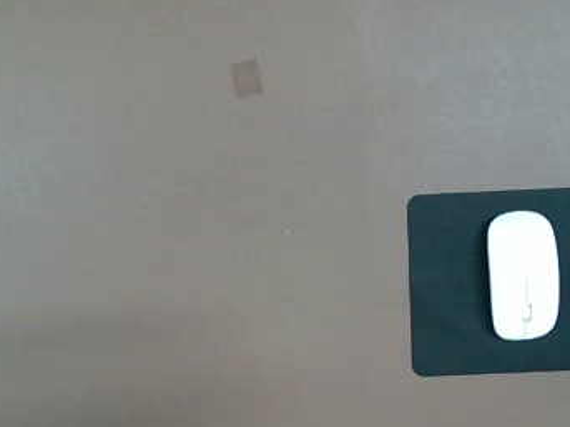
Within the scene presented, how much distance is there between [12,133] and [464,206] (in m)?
0.401

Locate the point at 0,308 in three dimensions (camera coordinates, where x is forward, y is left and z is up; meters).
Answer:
(0.578, 0.259, -0.086)

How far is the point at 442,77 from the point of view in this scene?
559 millimetres

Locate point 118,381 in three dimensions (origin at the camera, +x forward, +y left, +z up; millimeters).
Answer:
(577, 152, -153)

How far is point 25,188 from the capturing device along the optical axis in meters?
0.574

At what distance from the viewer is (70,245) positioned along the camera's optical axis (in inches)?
22.62

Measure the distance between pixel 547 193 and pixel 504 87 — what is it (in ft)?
0.324

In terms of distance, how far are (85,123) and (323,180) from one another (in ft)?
0.700

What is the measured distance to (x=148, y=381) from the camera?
1.889 ft

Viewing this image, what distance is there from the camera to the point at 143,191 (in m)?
0.571

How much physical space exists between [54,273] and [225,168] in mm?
181

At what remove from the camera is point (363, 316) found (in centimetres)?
56.8

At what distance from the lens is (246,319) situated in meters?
0.571

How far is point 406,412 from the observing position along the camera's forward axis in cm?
56.9

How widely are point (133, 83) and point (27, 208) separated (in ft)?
0.479

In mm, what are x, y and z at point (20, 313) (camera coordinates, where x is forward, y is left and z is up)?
(578, 240, -91)

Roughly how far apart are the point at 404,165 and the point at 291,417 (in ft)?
0.811

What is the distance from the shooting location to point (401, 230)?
565mm
